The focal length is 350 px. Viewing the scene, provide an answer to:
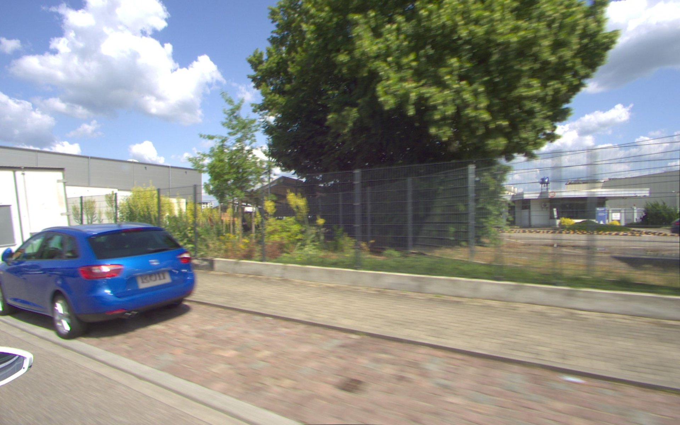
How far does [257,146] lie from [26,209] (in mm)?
7458

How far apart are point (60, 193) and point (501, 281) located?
10.2m

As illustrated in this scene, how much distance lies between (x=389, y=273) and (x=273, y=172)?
911 centimetres

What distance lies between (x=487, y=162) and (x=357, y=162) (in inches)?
340

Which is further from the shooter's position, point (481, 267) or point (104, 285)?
point (481, 267)

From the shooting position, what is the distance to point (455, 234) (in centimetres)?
1196

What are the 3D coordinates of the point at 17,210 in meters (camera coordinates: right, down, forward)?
(-7.40, -0.18, 7.98)

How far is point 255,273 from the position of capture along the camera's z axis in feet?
26.4

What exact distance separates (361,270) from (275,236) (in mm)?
4712

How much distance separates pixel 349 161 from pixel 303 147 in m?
2.64

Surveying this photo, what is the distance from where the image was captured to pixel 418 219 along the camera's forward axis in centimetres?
1196

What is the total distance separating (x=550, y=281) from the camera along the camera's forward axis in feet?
18.5

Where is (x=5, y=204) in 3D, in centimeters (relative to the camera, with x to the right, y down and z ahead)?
(-751, -32, 780)

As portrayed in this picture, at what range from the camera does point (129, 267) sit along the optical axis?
15.1 feet

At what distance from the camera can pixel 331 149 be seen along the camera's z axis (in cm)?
1623

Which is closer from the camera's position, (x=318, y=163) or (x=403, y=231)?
(x=403, y=231)

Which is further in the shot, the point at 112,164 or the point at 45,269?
the point at 112,164

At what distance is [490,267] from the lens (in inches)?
284

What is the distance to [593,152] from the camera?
557 centimetres

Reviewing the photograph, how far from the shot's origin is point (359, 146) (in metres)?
14.7

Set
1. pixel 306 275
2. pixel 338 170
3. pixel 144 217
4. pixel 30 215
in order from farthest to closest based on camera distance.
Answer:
pixel 338 170 > pixel 144 217 > pixel 30 215 > pixel 306 275

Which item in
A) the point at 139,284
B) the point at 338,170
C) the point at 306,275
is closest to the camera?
the point at 139,284

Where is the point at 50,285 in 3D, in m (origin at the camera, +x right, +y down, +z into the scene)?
(-3.93, 0.87, 4.70)
